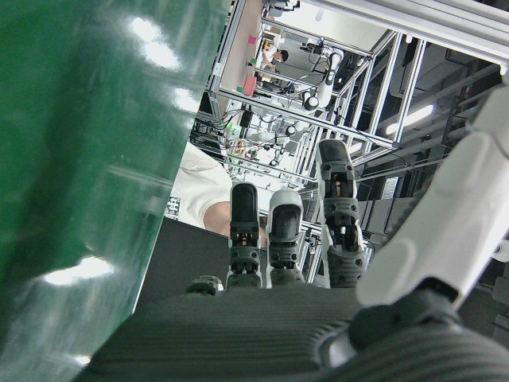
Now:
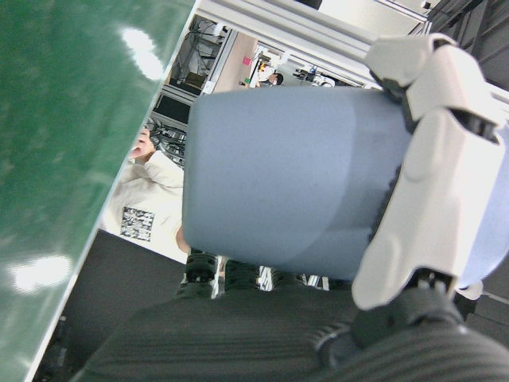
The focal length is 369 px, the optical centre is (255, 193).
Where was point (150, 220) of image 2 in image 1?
[176, 205]
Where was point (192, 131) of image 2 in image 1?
moved
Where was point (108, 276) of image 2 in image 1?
[156, 256]
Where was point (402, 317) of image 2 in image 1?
on the gripper
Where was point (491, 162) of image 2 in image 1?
out of view
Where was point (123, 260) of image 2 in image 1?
[170, 239]
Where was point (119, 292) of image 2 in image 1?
[168, 271]
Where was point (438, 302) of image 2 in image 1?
on the gripper
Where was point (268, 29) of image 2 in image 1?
out of view
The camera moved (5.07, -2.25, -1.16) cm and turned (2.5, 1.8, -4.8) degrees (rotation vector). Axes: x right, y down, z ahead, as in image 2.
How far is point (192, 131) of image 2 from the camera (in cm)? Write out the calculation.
Match in image 1: it moved, so can't triangulate
Estimated depth ≈ 10.9 cm
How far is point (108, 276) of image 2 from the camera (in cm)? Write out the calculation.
Match in image 1: (156, 256)
Lens distortion: small
With the camera's turn undone = (156, 256) rotated by (-2.5, -1.8, 4.8) degrees = (137, 264)
Parallax in x = 137 - 108 = 29 px
Pixels from centre = 137 - 255 = -118 px
Depth = (focal length * move right - pixels from centre * move ahead) / parallax = (369 * 5.07 - (-118) * (-1.16)) / 29 = (1870.83 - 136.88) / 29 = 1733.95 / 29 = 59.8 cm
